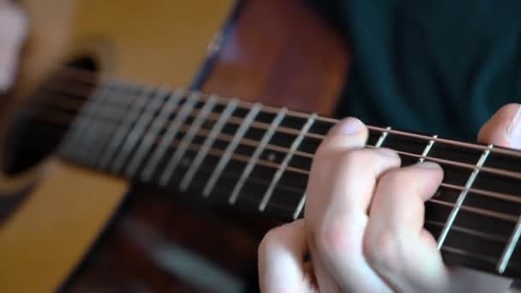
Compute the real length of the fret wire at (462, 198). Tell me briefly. I make the fret wire at (462, 198) about 4.7 cm.
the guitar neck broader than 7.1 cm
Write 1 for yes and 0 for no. 0
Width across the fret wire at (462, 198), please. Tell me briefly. Roughly 0.3 cm.
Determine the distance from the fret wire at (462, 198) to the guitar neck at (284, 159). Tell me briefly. I'd say 10.8 cm.
